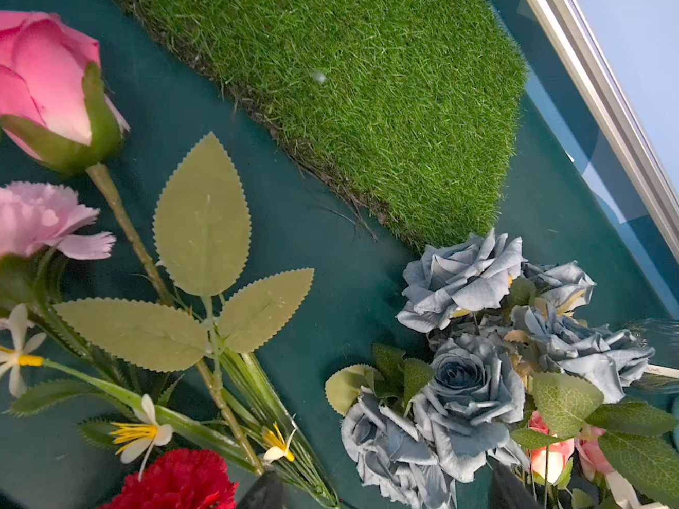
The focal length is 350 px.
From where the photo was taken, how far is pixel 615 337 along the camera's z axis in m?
0.189

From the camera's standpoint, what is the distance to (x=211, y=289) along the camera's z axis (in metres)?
0.178

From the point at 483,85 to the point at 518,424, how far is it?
12.15 inches

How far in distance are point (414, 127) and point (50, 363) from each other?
0.885 ft

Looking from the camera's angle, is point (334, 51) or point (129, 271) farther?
point (334, 51)

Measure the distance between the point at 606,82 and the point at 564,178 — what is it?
0.118 meters

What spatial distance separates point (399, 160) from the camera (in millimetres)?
283

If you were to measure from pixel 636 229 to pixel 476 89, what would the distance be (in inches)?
14.54

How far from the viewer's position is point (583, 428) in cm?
19.4

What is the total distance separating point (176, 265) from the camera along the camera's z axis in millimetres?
170

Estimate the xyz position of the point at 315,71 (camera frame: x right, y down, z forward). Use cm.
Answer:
(-1.4, -11.9, 25.3)

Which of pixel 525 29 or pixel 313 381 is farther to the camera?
pixel 525 29

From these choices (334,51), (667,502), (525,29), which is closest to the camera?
(667,502)

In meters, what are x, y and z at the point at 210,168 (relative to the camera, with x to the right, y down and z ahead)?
(-0.058, -0.037, 0.173)

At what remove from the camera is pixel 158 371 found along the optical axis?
17.3 centimetres

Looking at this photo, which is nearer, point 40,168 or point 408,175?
point 40,168

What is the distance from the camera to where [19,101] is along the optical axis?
0.151 m

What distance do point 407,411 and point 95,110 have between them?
0.679 feet

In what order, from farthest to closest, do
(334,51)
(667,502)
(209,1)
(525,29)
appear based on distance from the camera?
(525,29) > (334,51) > (209,1) > (667,502)

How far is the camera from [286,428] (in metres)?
0.199

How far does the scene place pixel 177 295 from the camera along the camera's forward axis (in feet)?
0.657

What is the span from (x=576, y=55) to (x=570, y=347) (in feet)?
1.038

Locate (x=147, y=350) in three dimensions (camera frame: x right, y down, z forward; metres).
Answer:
(-0.085, 0.041, 0.168)
